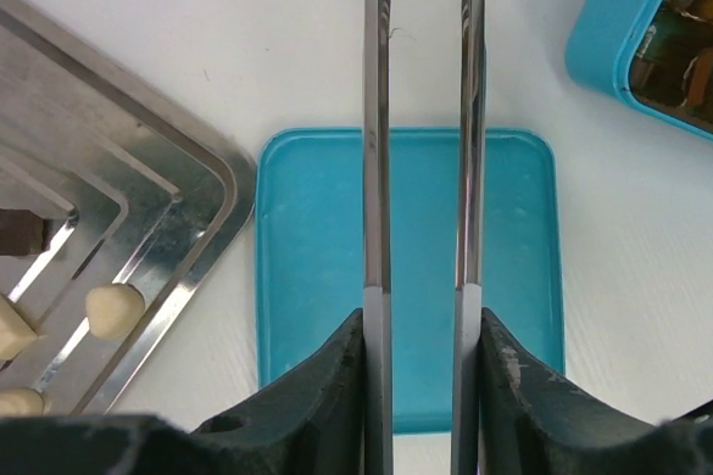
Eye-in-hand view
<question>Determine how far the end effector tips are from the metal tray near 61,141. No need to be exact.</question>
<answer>12 in</answer>
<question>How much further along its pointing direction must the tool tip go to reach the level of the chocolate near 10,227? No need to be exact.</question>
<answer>5 in</answer>
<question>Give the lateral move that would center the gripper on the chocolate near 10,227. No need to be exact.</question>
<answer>left by 9 in</answer>
